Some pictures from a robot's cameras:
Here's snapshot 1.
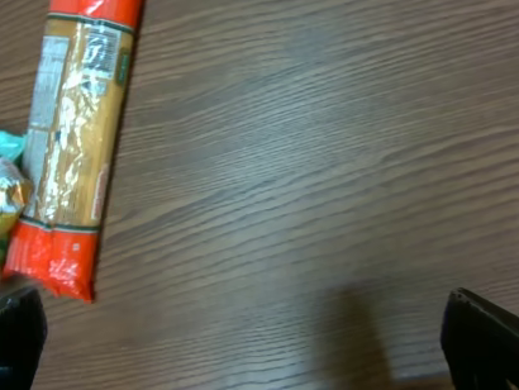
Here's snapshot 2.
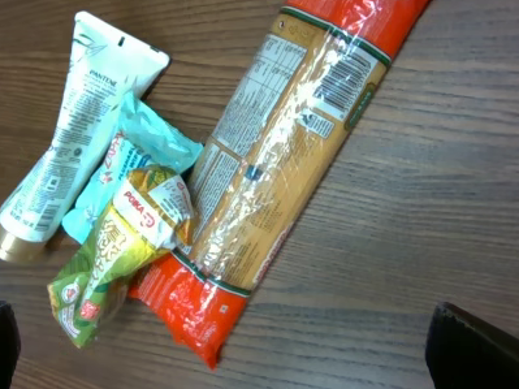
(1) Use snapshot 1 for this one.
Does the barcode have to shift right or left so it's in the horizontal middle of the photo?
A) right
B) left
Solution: A
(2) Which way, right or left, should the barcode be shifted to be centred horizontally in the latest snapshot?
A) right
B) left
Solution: B
